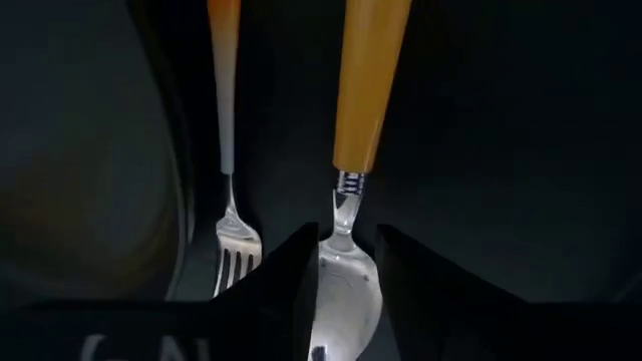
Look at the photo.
Put a dot at the midpoint of the spoon near (346, 291) and the fork near (237, 255): is the fork near (237, 255) to the dot's left or right?
Options: right | left
left
Which side of the fork near (237, 255) do I put my fingers on to slide it closer to the gripper, left or right, in the camera view?
Options: right | left
left
